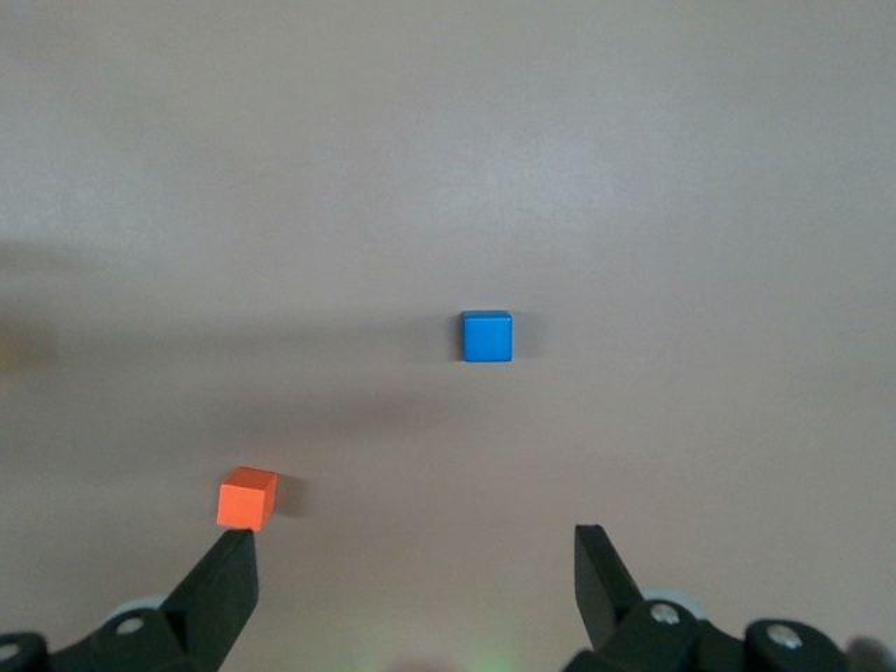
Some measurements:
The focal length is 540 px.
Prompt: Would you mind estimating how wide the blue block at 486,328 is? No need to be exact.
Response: About 50 millimetres.

